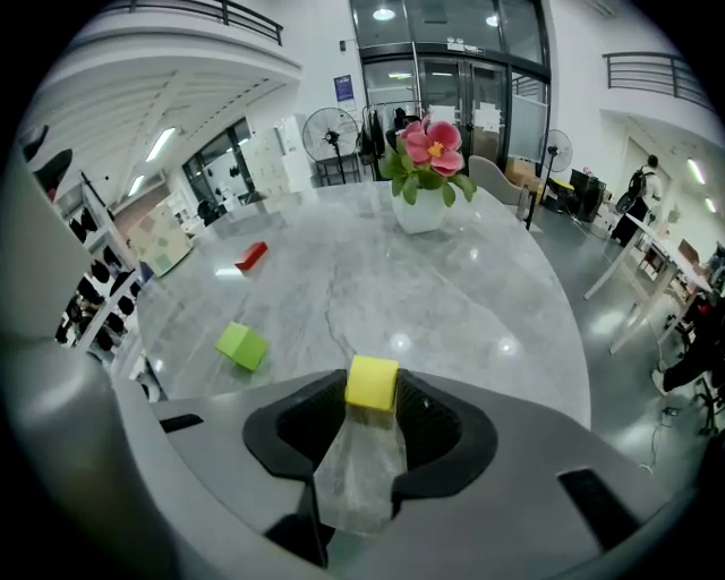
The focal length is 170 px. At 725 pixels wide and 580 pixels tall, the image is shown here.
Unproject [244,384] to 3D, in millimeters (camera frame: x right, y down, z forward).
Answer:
(-116, 87, 122)

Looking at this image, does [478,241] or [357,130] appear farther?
[357,130]

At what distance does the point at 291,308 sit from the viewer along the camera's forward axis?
180 millimetres

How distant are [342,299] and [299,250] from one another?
14.2cm

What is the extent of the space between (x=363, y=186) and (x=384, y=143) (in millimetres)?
2786

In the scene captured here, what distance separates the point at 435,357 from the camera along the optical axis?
0.412 feet

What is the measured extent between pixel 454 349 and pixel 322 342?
11.4 cm

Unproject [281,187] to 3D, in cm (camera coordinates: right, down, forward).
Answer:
(-180.7, -203.0, 291.5)

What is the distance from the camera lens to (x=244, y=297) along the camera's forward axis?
0.673 feet

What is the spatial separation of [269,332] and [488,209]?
436 mm

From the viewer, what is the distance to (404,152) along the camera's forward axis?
0.156m

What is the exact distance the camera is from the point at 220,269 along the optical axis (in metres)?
0.278

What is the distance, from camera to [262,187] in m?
2.926

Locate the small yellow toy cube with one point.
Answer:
(372, 383)

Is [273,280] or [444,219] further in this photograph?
[444,219]

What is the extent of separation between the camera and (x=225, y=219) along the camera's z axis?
617 millimetres

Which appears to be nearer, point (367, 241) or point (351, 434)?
point (351, 434)

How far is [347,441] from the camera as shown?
9.4 cm
